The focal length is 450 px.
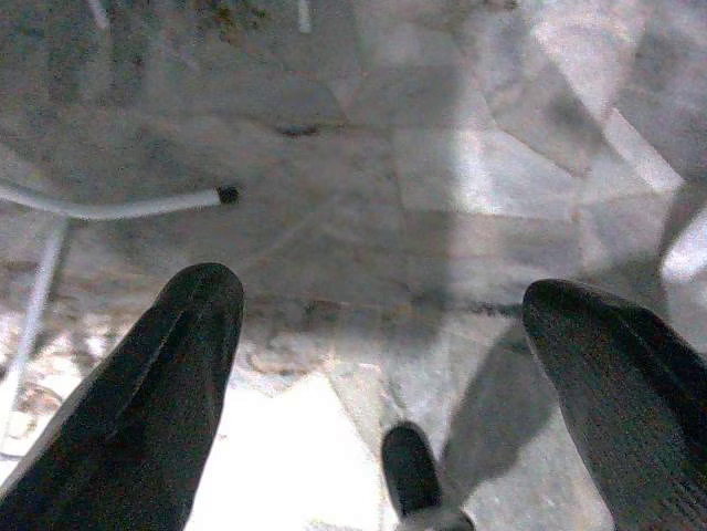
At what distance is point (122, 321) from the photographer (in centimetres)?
67.7

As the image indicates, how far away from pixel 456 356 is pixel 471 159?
31.8 centimetres

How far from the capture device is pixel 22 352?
666 mm

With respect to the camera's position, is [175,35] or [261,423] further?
[175,35]

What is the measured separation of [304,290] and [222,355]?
1.929ft

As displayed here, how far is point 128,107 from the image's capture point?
814 mm

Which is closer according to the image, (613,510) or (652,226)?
(613,510)

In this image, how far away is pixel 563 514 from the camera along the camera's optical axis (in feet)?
1.859

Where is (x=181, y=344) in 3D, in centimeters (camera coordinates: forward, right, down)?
(6.9, -2.7, 1.3)

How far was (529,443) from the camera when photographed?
0.594 metres

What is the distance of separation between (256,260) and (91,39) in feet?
1.891

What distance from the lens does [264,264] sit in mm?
691

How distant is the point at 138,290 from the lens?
0.692m

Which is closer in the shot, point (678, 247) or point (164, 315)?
point (164, 315)

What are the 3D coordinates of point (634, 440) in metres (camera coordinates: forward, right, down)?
(0.065, 0.042, 0.027)

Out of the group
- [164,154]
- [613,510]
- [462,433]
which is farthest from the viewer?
[164,154]

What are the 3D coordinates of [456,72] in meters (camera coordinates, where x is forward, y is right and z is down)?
(0.771, 0.178, -0.332)

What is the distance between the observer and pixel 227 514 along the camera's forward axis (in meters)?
0.602

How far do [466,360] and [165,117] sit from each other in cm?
66.9

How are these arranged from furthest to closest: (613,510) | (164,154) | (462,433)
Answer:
(164,154), (462,433), (613,510)

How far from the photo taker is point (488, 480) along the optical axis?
0.586 metres

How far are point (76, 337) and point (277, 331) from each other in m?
0.311

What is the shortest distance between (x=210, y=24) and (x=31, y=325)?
615mm
